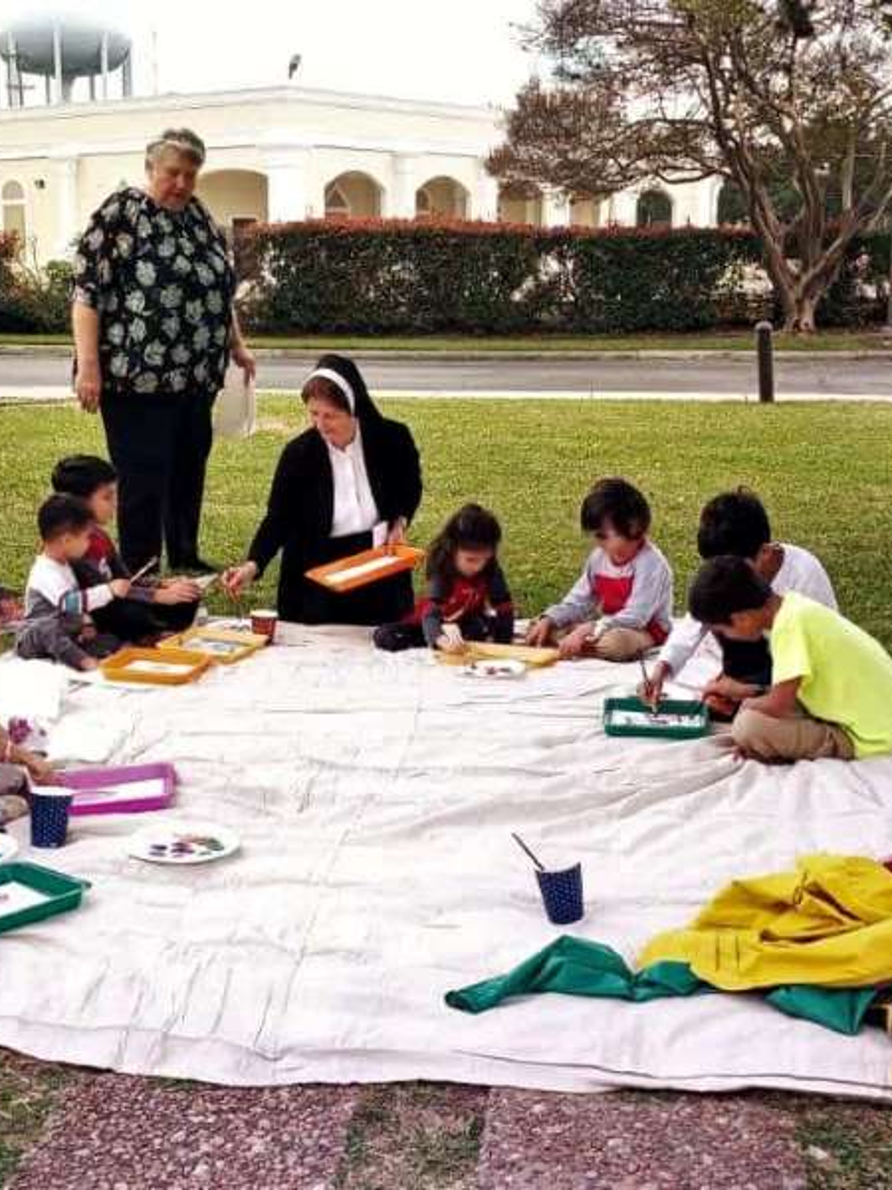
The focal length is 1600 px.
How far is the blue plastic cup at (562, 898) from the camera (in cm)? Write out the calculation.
Opposite edges: (560, 867), (560, 926)
Physical size ≈ 14.2 cm
Size in the image = 926 - 867 = 59 px
Depth = focal length · physical size / size in the image = 1600 · 14.2 / 59 = 385.1 cm
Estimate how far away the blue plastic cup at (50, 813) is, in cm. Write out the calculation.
Opposite edges: (50, 786), (50, 849)
Physical size ≈ 17.4 cm
Size in the image = 849 - 786 = 63 px
Depth = focal length · physical size / size in the image = 1600 · 17.4 / 63 = 441.9 cm
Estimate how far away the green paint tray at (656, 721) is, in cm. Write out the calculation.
Opposite edges: (602, 717), (710, 721)
Physical size ≈ 37.7 cm
Size in the image = √((710 - 602)² + (721 - 717)²) = 108 px
Depth = focal length · physical size / size in the image = 1600 · 37.7 / 108 = 558.5 cm
